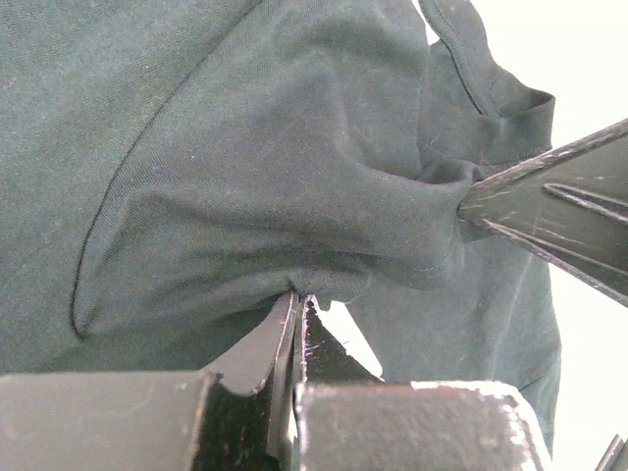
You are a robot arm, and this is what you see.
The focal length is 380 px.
Query: Find the real distance, not the image one, between the point at (526, 130) and the point at (96, 191).
Result: about 20.9 centimeters
Query: Pick the nearer of the point at (511, 251) and the point at (105, 344).
Result: the point at (105, 344)
Query: Find how much deeper the point at (600, 449) is than the point at (497, 55) in this image.
Result: about 7.3 centimeters
Query: Need the farther of the point at (96, 191) and the point at (526, 130) from the camera.
Result: the point at (526, 130)
Query: Length of the straight line joining the point at (600, 449) and the point at (497, 55)?
Result: about 30.0 centimeters
Query: Measure how far the point at (82, 92) and the point at (511, 251) are from each other.
Result: about 21.5 centimeters
